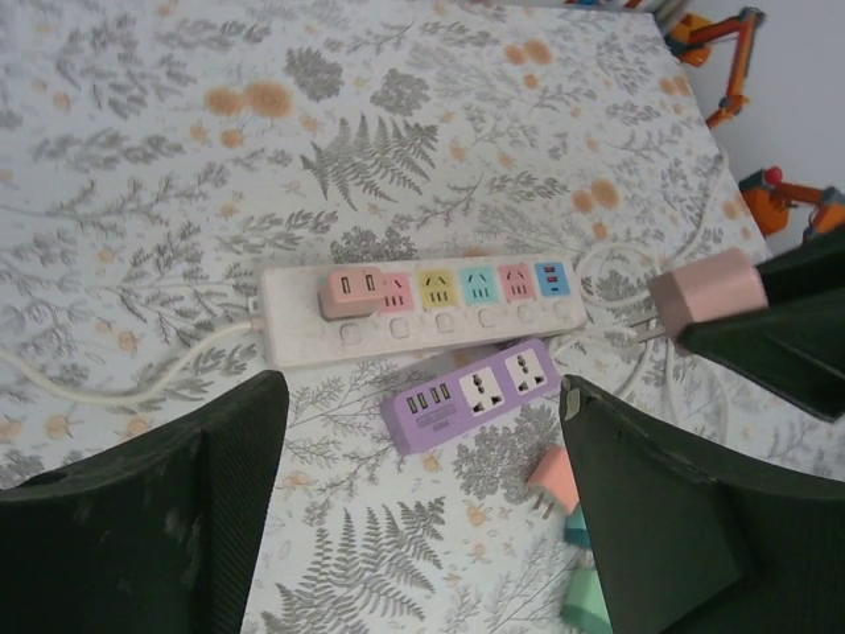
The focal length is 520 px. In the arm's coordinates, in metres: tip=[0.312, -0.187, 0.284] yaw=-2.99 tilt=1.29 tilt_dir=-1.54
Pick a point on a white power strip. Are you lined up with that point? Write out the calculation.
White power strip: pixel (453, 303)
Where the gripper would land if it went straight down: (288, 474)
Error right in the picture ≈ 0.121 m
Error up in the picture ≈ 0.145 m
Picture right, in the arm's axes = (cos(yaw), sin(yaw)) = (cos(-2.99), sin(-2.99)) = (-0.989, -0.151)
Picture up, in the arm's axes = (-sin(yaw), cos(yaw)) = (0.151, -0.989)
Move = error right × picture right + error up × picture up = 0.121 × (-0.989, -0.151) + 0.145 × (0.151, -0.989) = (-0.098, -0.162) m
Goal = tip + move = (0.312, -0.187) + (-0.098, -0.162) = (0.214, -0.349) m
Distance to move = √((-0.098)² + (-0.162)²) = 0.189 m
Lined up (within 0.02 m)? 0.189 ≥ 0.02, so no
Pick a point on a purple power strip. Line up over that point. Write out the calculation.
Purple power strip: pixel (439, 410)
Where the gripper would land if it went straight down: (288, 474)
Error right in the picture ≈ 0.109 m
Error up in the picture ≈ 0.051 m
Picture right, in the arm's axes = (cos(yaw), sin(yaw)) = (cos(-2.99), sin(-2.99)) = (-0.989, -0.151)
Picture up, in the arm's axes = (-sin(yaw), cos(yaw)) = (0.151, -0.989)
Move = error right × picture right + error up × picture up = 0.109 × (-0.989, -0.151) + 0.051 × (0.151, -0.989) = (-0.100, -0.067) m
Goal = tip + move = (0.312, -0.187) + (-0.100, -0.067) = (0.212, -0.254) m
Distance to move = √((-0.100)² + (-0.067)²) = 0.120 m
Lined up already (within 0.02 m)? 0.120 ≥ 0.02, so no
